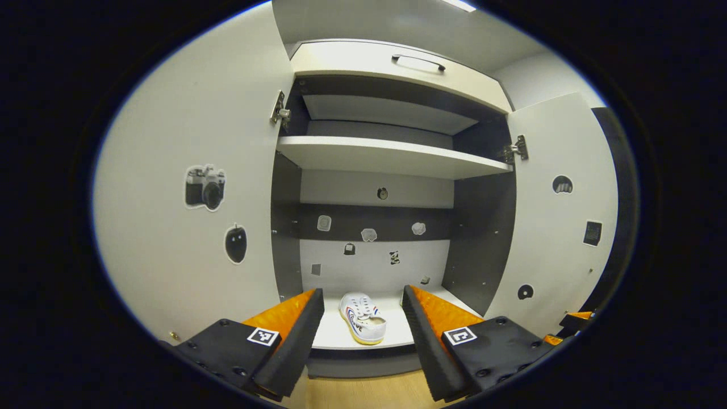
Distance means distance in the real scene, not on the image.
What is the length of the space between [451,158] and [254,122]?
33.4 cm

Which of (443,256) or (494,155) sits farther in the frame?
(443,256)

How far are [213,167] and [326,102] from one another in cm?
38.0

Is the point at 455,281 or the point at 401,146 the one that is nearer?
the point at 401,146

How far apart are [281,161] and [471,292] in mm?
637

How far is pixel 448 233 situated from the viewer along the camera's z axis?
0.581 meters

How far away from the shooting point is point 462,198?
0.526 meters

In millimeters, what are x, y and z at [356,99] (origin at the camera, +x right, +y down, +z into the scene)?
(-16, -293, 370)

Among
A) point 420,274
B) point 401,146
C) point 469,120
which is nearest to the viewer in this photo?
point 401,146

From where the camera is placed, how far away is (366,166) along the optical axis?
435 millimetres

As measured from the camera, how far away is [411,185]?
1.804ft

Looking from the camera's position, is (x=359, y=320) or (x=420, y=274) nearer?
(x=359, y=320)

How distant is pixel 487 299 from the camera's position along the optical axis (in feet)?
1.128

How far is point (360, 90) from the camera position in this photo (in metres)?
0.320

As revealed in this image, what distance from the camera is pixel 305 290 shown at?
0.530 m

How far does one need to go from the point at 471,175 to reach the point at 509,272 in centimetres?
31.9

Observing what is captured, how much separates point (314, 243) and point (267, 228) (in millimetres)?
302

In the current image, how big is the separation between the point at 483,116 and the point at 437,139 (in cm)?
21.1

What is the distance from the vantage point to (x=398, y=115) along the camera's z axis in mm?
446

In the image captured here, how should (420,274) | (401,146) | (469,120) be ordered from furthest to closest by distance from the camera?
(420,274), (469,120), (401,146)

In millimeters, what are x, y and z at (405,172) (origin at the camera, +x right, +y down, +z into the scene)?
(119, -108, 501)

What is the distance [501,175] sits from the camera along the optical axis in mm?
353

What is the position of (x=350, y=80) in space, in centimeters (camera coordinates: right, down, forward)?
(-2.6, -28.5, 28.0)
